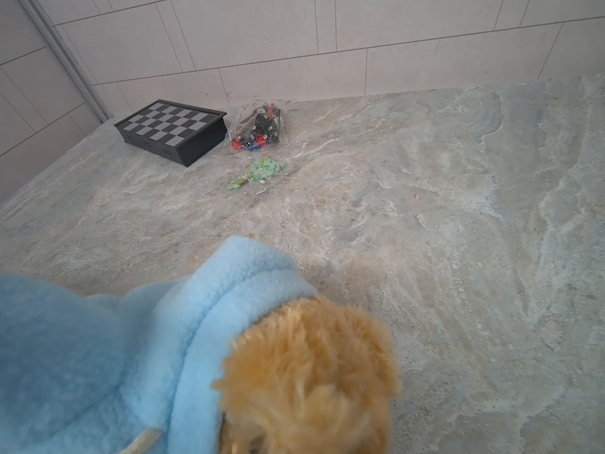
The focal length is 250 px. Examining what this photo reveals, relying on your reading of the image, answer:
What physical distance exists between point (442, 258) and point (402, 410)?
14.6cm

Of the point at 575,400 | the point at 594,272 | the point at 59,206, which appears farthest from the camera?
the point at 59,206

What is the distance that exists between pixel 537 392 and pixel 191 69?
773mm

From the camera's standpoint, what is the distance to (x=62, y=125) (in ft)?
2.156

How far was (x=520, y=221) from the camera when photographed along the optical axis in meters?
0.291

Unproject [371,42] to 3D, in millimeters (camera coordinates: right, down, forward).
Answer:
(131, -331, 524)

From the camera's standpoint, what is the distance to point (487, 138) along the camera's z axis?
1.309 ft

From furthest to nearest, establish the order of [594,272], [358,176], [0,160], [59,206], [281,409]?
[0,160], [59,206], [358,176], [594,272], [281,409]

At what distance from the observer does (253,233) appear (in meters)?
0.336

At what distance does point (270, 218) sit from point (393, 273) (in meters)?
0.172

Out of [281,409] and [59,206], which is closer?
[281,409]

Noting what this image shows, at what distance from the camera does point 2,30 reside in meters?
0.555

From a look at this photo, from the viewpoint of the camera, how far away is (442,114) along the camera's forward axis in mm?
460

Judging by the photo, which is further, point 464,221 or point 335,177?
point 335,177

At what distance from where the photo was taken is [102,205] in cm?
43.4

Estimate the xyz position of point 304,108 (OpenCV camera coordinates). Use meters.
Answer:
(0.002, -0.234, 0.562)

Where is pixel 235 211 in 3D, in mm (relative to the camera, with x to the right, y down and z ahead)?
(-99, -19, 371)

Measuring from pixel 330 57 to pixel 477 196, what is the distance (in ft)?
1.324

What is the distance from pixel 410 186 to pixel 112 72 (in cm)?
77.7

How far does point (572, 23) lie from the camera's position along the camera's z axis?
45.7cm

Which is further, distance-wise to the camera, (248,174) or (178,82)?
(178,82)

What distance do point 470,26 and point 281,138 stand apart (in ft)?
1.239

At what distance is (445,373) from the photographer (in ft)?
0.664
